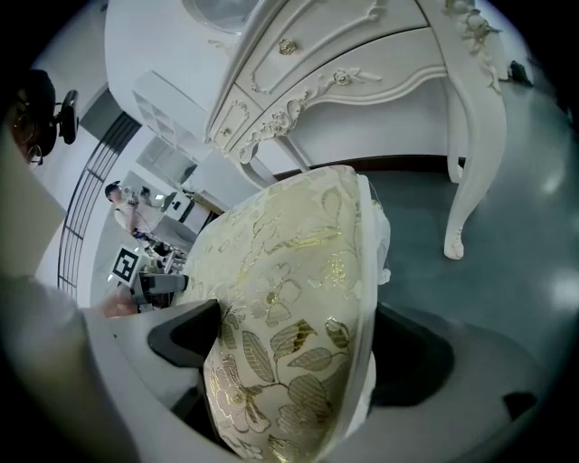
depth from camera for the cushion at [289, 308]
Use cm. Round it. 8 cm
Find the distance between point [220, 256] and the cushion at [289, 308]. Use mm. 103 mm
